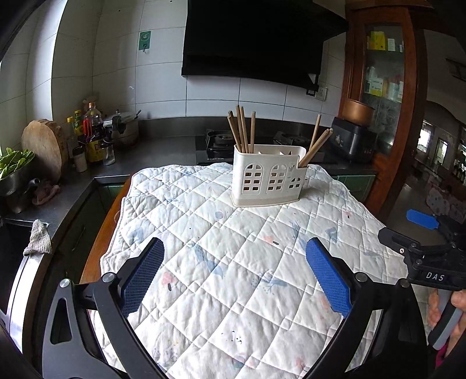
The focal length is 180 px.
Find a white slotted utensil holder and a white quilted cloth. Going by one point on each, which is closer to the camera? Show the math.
White slotted utensil holder: pixel (267, 177), depth ≈ 42.3 cm
White quilted cloth: pixel (245, 308), depth ≈ 23.2 cm
Depths: 23.2 < 42.3
Closer to the camera: white quilted cloth
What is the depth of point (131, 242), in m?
0.320
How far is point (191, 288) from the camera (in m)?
0.256
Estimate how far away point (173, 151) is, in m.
0.826
